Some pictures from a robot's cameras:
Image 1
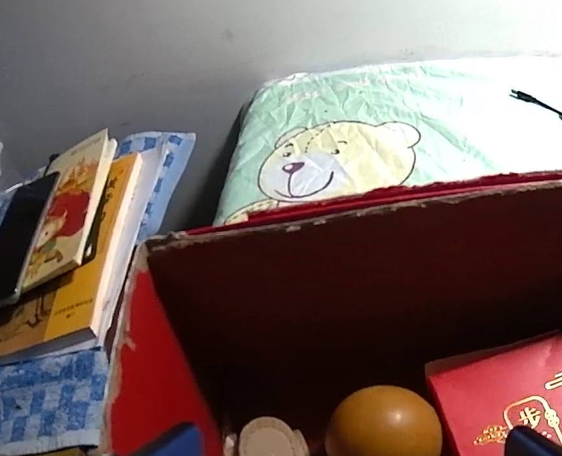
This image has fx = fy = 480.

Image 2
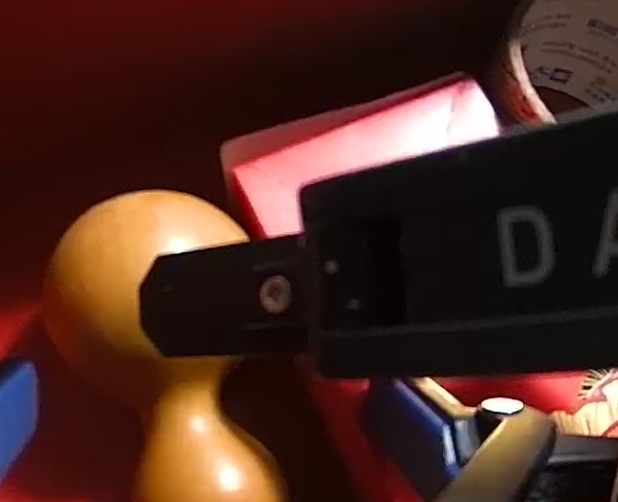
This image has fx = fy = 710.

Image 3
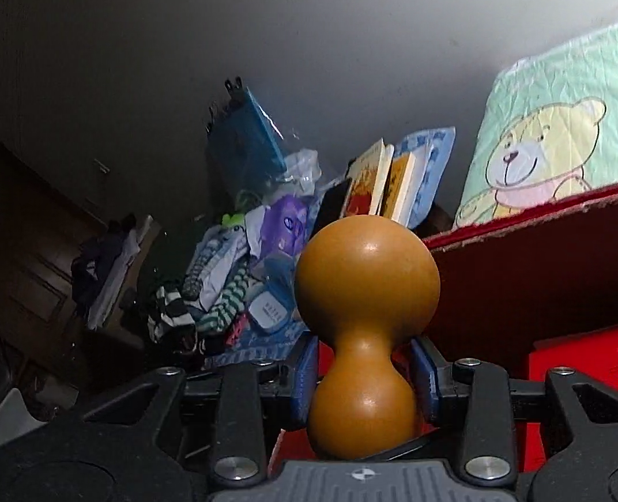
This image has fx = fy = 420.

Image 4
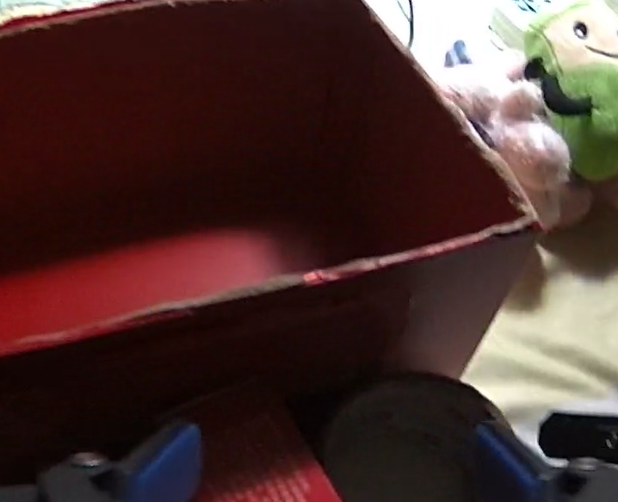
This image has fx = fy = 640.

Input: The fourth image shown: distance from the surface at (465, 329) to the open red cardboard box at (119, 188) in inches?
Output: Around 8.8 inches.
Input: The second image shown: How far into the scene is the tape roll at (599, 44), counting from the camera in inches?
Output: Around 9.4 inches.
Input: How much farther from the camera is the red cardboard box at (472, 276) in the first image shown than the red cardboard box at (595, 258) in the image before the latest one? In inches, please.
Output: 1.4 inches.
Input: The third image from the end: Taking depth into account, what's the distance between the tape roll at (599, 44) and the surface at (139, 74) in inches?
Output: Around 6.5 inches.
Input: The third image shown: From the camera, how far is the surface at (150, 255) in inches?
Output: Around 34.0 inches.
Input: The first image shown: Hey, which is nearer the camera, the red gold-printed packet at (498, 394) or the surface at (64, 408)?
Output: The red gold-printed packet at (498, 394).
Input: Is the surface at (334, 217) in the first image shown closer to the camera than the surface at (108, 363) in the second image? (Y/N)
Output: N.
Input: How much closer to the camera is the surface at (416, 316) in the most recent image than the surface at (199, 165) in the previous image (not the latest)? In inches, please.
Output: 38.2 inches.
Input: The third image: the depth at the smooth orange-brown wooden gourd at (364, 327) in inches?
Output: Around 4.7 inches.
